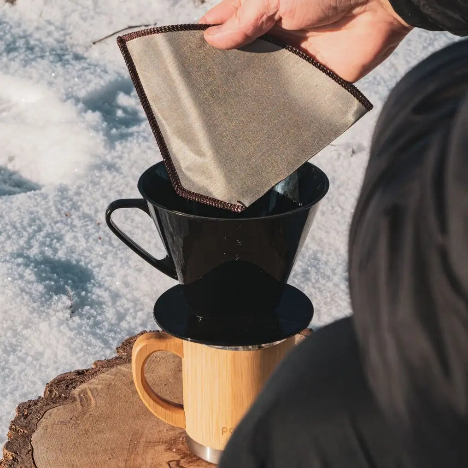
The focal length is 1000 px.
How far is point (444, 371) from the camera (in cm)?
35.8
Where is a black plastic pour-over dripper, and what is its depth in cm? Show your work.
Location: (230, 258)
Edge pixels: (114, 232), (291, 267)
Apparent size = √((291 − 114)² + (267 − 232)²) = 180 px
True size ≈ 11.9 cm
Distance from the camera = focal length × true size / apparent size = 1000 × 11.9 / 180 = 66.1 cm
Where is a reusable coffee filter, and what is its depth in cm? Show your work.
Location: (235, 110)
Edge pixels: (134, 84), (340, 135)
Apparent size = √((340 − 134)² + (135 − 84)²) = 212 px
True size ≈ 14.0 cm
Distance from the camera = focal length × true size / apparent size = 1000 × 14.0 / 212 = 66.0 cm
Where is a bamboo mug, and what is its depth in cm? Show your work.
Location: (207, 386)
Edge pixels: (138, 393), (267, 378)
Apparent size = √((267 − 138)² + (393 − 378)²) = 130 px
True size ≈ 8.9 cm
Distance from the camera = focal length × true size / apparent size = 1000 × 8.9 / 130 = 68.5 cm
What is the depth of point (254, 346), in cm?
66.2
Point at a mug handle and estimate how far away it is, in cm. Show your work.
Location: (142, 383)
Edge pixels: (148, 333), (166, 422)
Apparent size = √((166 − 148)² + (422 − 333)²) = 91 px
True size ≈ 6.3 cm
Distance from the camera = focal length × true size / apparent size = 1000 × 6.3 / 91 = 69.2 cm
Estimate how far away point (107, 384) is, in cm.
80.2
